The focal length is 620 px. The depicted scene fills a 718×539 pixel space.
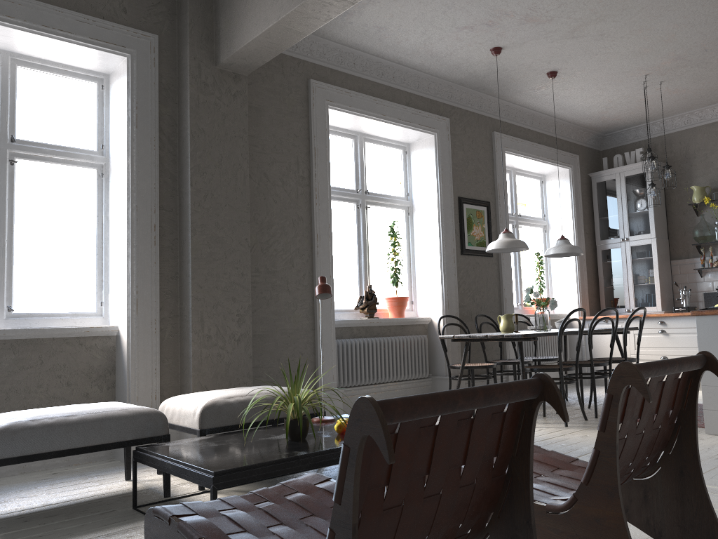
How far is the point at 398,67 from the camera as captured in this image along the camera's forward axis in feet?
19.5

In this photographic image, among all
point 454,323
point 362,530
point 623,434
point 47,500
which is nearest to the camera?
point 362,530

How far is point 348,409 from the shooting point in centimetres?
558

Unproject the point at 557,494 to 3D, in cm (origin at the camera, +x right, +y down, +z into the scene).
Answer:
(51, 67, 185)

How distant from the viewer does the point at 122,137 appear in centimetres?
436

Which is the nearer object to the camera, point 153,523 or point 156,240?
point 153,523

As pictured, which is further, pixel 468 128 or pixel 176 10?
pixel 468 128

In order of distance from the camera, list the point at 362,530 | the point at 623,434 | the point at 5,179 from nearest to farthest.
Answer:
the point at 362,530 < the point at 623,434 < the point at 5,179

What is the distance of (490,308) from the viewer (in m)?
6.73

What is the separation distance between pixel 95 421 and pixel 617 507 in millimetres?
2428

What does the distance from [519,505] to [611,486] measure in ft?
1.22

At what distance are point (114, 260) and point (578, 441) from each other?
3463mm

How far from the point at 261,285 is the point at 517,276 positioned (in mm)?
3889

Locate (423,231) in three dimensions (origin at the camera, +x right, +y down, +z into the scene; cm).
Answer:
(40, -39, 646)

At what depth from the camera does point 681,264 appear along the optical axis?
773 cm

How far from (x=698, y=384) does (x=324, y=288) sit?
2.09m

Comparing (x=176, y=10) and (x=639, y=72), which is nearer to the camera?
(x=176, y=10)

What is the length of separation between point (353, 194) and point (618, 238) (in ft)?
12.6

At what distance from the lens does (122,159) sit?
4.34m

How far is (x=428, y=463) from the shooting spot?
47.0 inches

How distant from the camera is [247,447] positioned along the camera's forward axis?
9.44 ft

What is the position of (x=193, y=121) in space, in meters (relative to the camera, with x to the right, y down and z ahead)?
(-1.36, -1.05, 4.41)

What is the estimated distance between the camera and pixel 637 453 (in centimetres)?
182
